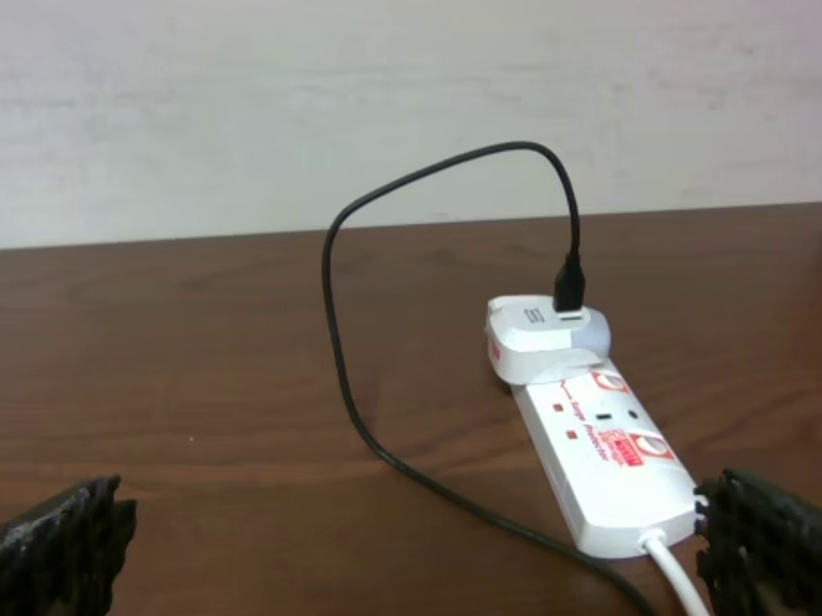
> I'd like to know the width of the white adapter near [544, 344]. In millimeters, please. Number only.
71
